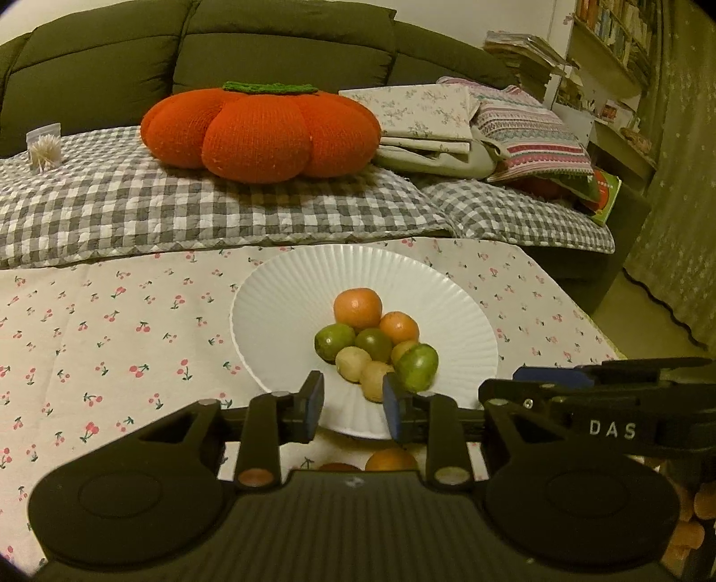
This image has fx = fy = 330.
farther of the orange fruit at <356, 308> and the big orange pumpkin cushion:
The big orange pumpkin cushion.
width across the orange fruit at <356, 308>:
40 mm.
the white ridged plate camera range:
275 mm.
